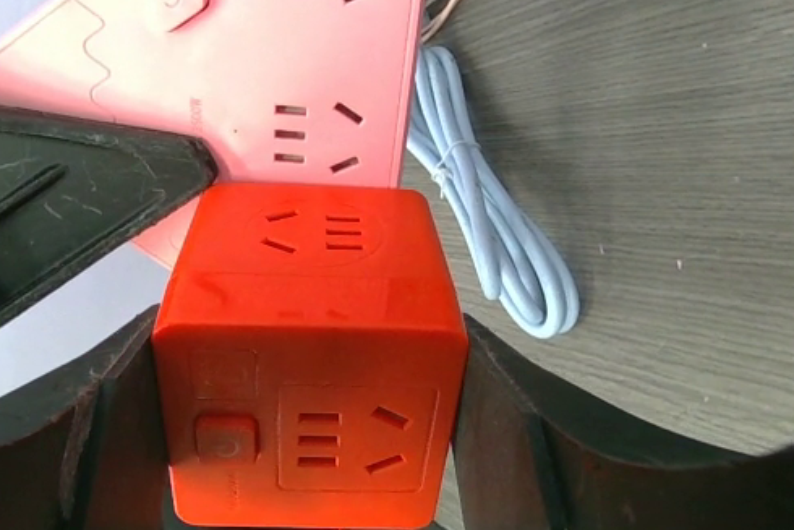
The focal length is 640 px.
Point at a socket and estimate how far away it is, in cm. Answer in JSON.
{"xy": [251, 26], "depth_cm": 14.7}
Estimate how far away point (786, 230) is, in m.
0.20
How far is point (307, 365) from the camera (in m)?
0.12
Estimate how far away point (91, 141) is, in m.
0.15
